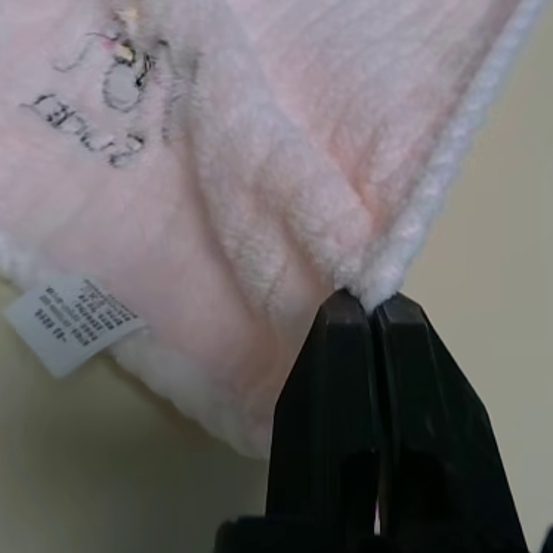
[request] Which way does the towel at (198, 98) have to go in the picture to reach the small white label? Up or down? Answer in JSON.
[reply] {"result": "down"}
[request] On the image's horizontal axis, does the small white label fall left or right of the towel at (198, 98)? Answer in JSON.
[reply] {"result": "left"}
